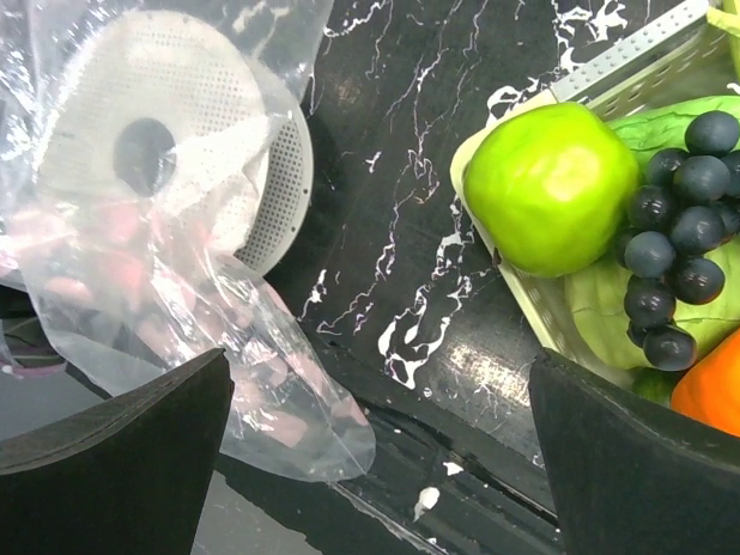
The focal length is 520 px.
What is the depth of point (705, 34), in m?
0.25
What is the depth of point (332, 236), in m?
0.39
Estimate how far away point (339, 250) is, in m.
0.39
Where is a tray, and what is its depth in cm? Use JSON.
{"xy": [668, 66], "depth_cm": 26.5}
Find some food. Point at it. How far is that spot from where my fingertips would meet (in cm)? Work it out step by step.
Where the fingertips would meet: pixel (378, 359), depth ≈ 14.9 cm
Food: pixel (551, 170), depth ≈ 21.4 cm
Ahead = object depth - fingertip depth = 21.4 - 14.9 = 6.5 cm
Right of the fingertips ≈ 7.0 cm
Down from the fingertips ≈ -6.9 cm
Straight-line distance = √(ahead² + right² + down²) = √(6.5² + 7.0² + (-6.9)²) = 11.8 cm
